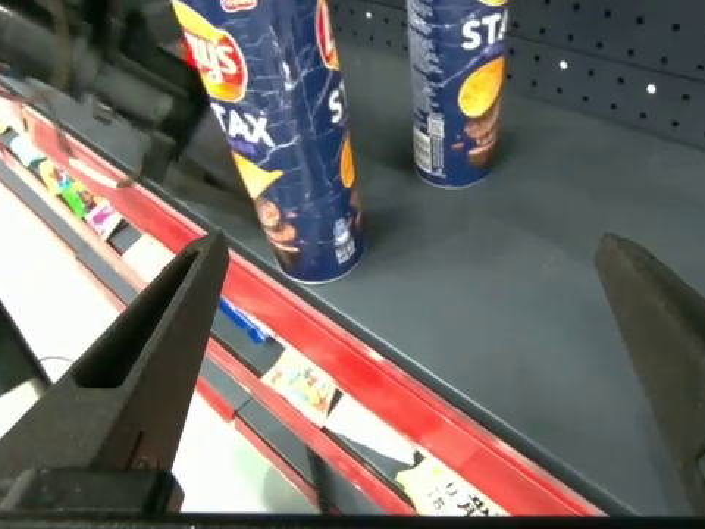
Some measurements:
Operator: Does the point at <238, 478> fall at a range of less than 160cm from the camera? (yes/no)
Robot: Yes.
Operator: Does the point at <608, 185> fall at a range of less than 51cm from the camera? (yes/no)
Robot: Yes.
Operator: Does the point at <698, 113> fall at a range of less than 20cm from the camera? (yes/no)
Robot: No.
